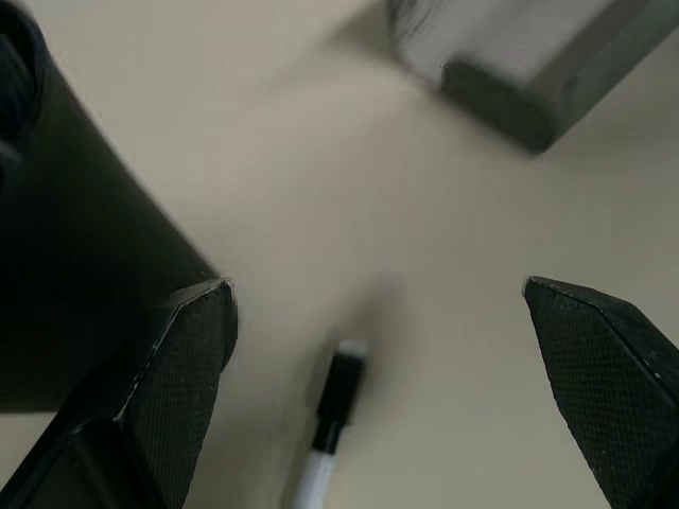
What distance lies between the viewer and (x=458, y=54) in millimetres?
186

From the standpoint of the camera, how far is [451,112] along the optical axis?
0.197 metres

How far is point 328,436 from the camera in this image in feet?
0.454

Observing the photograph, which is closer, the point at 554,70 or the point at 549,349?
the point at 549,349

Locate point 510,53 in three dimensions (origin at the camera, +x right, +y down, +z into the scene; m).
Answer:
(0.075, -0.090, 0.184)

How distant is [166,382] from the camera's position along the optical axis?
2.60 inches

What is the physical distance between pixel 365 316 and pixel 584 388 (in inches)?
3.49

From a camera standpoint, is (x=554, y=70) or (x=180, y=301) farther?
(x=554, y=70)

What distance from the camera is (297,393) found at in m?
0.150

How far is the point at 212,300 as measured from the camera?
0.297 ft

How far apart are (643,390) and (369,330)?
0.101 meters

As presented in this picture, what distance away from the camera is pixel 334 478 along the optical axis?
5.39 inches

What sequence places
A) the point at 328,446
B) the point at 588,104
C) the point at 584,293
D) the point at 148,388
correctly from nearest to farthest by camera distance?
the point at 148,388 < the point at 584,293 < the point at 328,446 < the point at 588,104

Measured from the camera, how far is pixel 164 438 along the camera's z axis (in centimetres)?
6.5

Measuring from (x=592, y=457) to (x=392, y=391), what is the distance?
7.8cm

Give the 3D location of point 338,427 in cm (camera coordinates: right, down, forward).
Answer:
(-0.1, 5.8, 13.9)

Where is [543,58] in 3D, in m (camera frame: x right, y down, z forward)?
(0.084, -0.082, 0.172)

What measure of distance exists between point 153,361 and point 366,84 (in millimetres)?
182

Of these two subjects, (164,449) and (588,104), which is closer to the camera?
(164,449)

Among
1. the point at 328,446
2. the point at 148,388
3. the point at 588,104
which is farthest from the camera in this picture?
the point at 588,104

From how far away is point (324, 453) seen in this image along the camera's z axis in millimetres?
139

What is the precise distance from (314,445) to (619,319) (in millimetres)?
104

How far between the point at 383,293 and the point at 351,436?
0.053 meters
